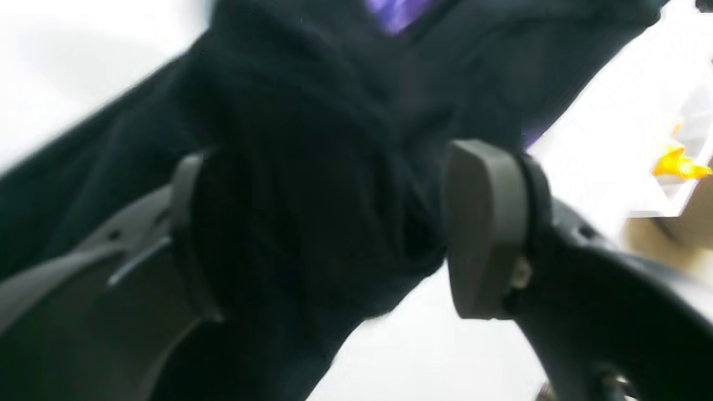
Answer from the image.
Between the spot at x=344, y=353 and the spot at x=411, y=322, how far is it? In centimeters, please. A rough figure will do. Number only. 4
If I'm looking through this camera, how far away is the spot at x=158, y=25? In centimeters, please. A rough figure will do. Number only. 18
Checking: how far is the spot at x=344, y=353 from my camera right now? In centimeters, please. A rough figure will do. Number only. 20
